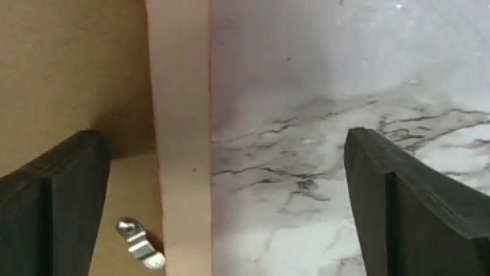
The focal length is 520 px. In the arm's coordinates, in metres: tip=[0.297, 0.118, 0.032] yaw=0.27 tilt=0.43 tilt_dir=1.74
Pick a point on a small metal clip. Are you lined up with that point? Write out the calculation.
Small metal clip: pixel (132, 230)
Spot straight below the gripper: (226, 112)
Gap right in the picture ≈ -0.033 m
Gap up in the picture ≈ -0.041 m
Picture right, in the arm's axes = (cos(yaw), sin(yaw)) = (cos(0.27), sin(0.27)) = (0.964, 0.267)
Picture up, in the arm's axes = (-sin(yaw), cos(yaw)) = (-0.267, 0.964)
Move = gap right * picture right + gap up * picture up = -0.033 * (0.964, 0.267) + (-0.041) * (-0.267, 0.964) = (-0.021, -0.048) m
Goal = tip + move = (0.297, 0.118) + (-0.021, -0.048) = (0.276, 0.070) m
Distance to move = sqrt((-0.021)^2 + (-0.048)^2) = 0.052 m
Lined up (within 0.02 m)? 0.052 >= 0.02, so no
